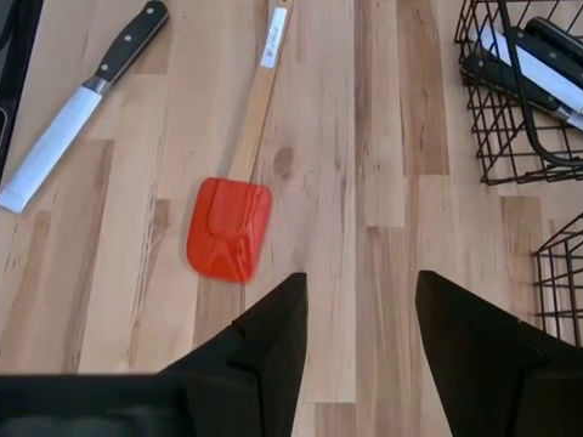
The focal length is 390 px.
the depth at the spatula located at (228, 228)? 13.2 inches
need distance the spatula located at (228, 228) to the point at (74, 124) 6.8 inches
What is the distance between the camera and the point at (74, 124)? 14.6 inches
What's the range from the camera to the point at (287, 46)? 15.5 inches
